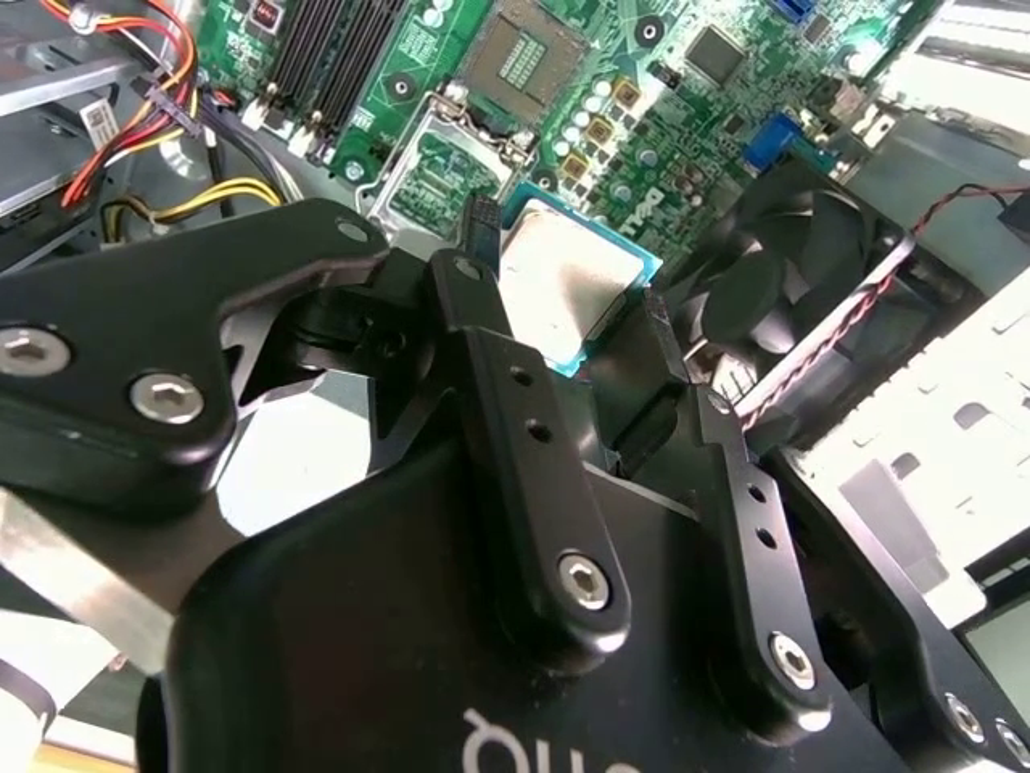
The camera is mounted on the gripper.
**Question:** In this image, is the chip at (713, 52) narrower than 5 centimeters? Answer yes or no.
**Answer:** Yes

